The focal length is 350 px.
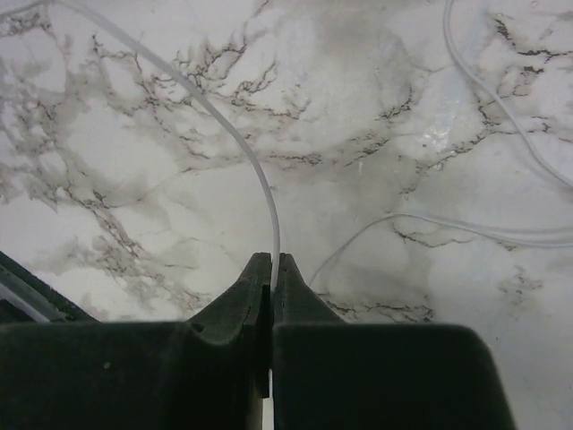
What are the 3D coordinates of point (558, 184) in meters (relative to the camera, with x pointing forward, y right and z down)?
(0.139, 0.108, -0.013)

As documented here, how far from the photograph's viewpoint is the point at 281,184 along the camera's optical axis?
0.199 metres

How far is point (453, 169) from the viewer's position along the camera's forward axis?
0.156 m

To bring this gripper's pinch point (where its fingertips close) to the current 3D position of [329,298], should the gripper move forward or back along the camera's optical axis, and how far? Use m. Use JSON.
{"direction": "forward", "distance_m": 0.040}

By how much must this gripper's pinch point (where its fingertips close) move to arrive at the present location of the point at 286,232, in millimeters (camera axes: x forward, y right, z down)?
(50, 5, -11)

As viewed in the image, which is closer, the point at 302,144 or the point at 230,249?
the point at 302,144

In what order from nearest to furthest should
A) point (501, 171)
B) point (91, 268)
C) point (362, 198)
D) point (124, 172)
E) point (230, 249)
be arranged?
point (501, 171) → point (362, 198) → point (230, 249) → point (124, 172) → point (91, 268)

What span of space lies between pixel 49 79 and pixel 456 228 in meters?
0.342

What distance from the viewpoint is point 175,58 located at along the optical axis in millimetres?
231

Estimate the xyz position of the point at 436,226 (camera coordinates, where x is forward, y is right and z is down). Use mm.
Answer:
(161, 68, 4)

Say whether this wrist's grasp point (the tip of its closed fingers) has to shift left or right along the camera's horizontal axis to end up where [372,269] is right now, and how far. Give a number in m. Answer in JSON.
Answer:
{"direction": "right", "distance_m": 0.048}

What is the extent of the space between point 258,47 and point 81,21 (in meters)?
0.177

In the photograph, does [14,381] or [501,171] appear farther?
[501,171]

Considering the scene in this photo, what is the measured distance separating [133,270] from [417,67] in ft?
0.758

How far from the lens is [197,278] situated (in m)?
0.233

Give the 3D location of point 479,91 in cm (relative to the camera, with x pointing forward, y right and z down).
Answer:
(15.0, 8.2, -5.4)

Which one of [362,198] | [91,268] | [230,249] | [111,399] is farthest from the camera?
[91,268]

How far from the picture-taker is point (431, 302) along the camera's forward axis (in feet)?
0.539

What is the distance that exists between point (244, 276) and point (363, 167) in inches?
3.62

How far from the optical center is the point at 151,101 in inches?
9.61

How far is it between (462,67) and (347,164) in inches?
2.59

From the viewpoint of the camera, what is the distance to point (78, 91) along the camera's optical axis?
284mm

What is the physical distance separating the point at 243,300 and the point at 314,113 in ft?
0.409

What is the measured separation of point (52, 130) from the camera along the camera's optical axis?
1.000ft

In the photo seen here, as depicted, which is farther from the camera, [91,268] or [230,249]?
[91,268]

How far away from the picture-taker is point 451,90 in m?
0.155

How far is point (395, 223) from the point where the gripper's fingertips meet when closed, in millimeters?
63
